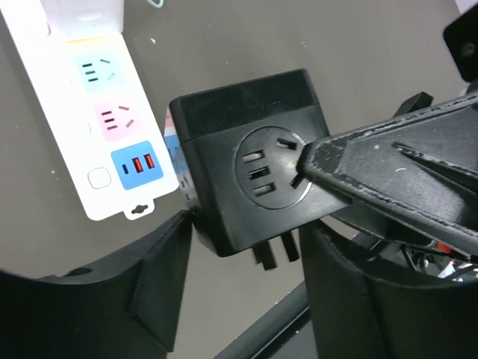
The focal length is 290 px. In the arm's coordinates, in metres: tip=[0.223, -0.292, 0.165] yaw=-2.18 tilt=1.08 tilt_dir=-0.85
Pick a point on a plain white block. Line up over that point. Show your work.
Plain white block: pixel (82, 15)
Going straight down, the gripper lands at: (244, 217)
Gap right in the image ≈ -0.094 m
Gap up in the image ≈ 0.144 m
Image right, in the arm's axes = (cos(yaw), sin(yaw)) = (cos(-2.18), sin(-2.18)) = (-0.572, -0.820)
Image up, in the arm's axes = (-sin(yaw), cos(yaw)) = (0.820, -0.572)
Move = gap right * image right + gap up * image up = -0.094 * (-0.572, -0.820) + 0.144 * (0.820, -0.572) = (0.172, -0.005) m
Target = tip + move = (0.223, -0.292) + (0.172, -0.005) = (0.395, -0.297) m
Length of the move = sqrt(0.172^2 + (-0.005)^2) = 0.172 m
Lined up before the move (within 0.02 m)? 0.172 >= 0.02, so no
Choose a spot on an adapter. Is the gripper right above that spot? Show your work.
Adapter: pixel (239, 168)
Going straight down, the gripper lands at: (244, 217)
Gap right in the image ≈ -0.021 m
Gap up in the image ≈ 0.016 m
Image right, in the arm's axes = (cos(yaw), sin(yaw)) = (cos(-2.18), sin(-2.18)) = (-0.572, -0.820)
Image up, in the arm's axes = (-sin(yaw), cos(yaw)) = (0.820, -0.572)
Move = gap right * image right + gap up * image up = -0.021 * (-0.572, -0.820) + 0.016 * (0.820, -0.572) = (0.025, 0.008) m
Target = tip + move = (0.223, -0.292) + (0.025, 0.008) = (0.248, -0.284) m
Length of the move = sqrt(0.025^2 + 0.008^2) = 0.026 m
Lined up (within 0.02 m)? 0.026 >= 0.02, so no
